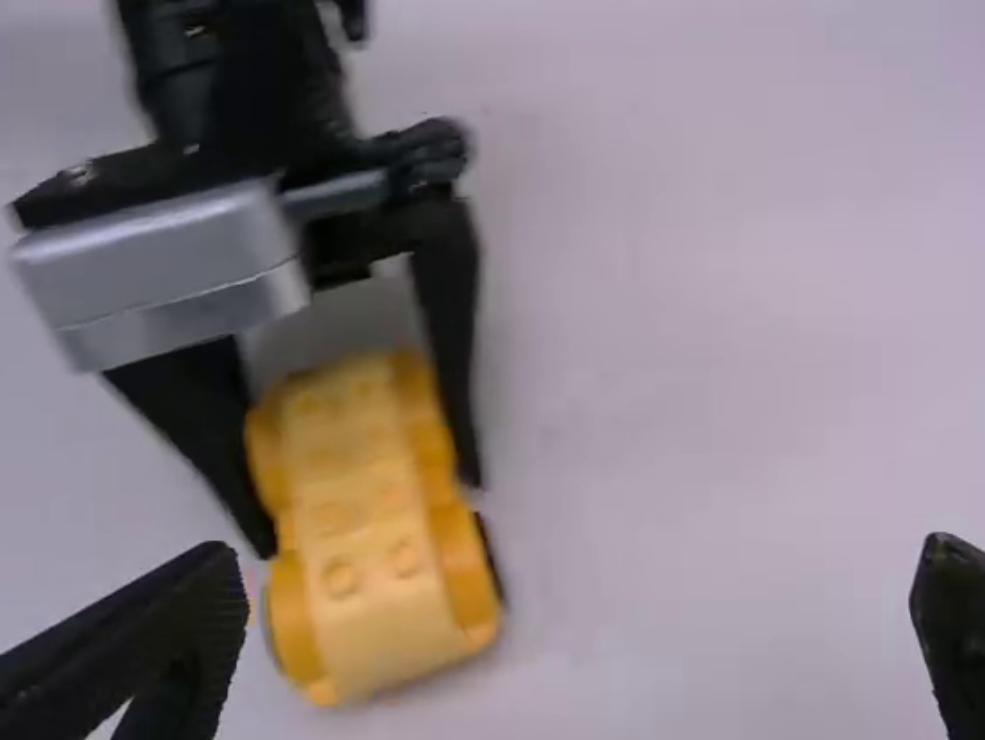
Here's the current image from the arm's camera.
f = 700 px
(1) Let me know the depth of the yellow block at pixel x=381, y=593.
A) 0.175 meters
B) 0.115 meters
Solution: A
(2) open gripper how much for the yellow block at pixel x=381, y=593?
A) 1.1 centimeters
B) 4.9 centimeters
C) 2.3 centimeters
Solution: B
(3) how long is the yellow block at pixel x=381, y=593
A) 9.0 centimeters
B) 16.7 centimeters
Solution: A
